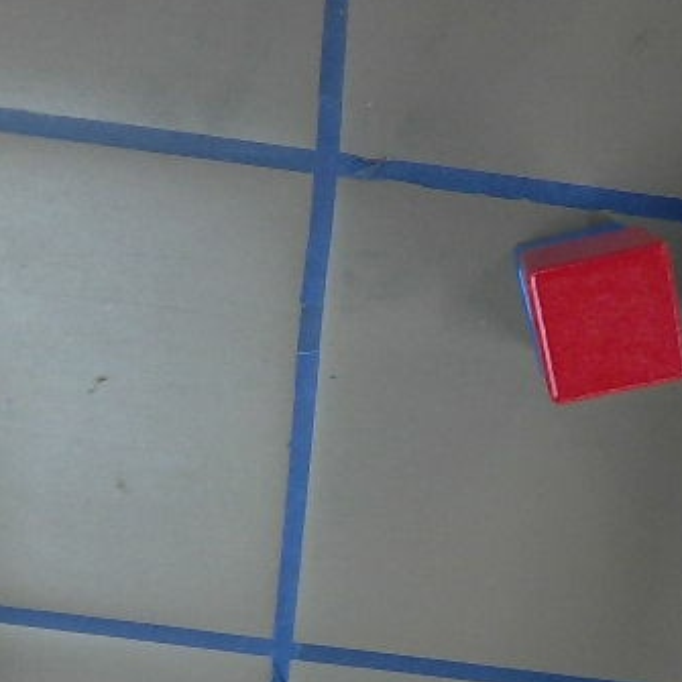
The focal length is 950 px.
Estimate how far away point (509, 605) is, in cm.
46.9
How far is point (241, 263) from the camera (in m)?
0.42
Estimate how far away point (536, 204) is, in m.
0.41
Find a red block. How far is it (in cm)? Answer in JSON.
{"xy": [599, 288], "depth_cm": 32.5}
